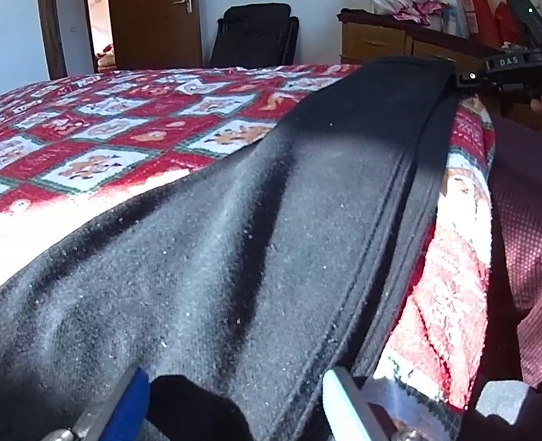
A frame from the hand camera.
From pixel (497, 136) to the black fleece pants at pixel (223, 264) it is thirty-two centimetres.
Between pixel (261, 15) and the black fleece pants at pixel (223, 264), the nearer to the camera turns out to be the black fleece pants at pixel (223, 264).
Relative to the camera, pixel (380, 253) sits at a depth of sixteen centimetres.
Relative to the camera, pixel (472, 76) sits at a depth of thirty centimetres.
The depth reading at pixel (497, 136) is twenty-nine centimetres.
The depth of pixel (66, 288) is thirteen centimetres.
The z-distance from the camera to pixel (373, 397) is twelve centimetres.
